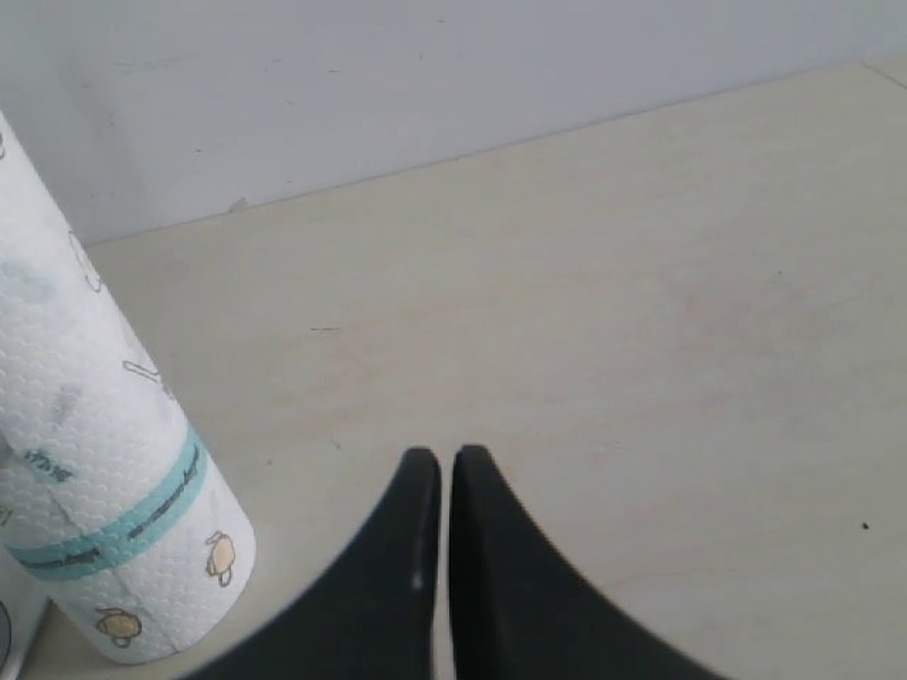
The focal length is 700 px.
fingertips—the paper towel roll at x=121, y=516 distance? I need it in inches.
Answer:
7.9
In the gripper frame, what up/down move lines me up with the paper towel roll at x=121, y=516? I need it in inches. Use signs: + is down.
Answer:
3.8
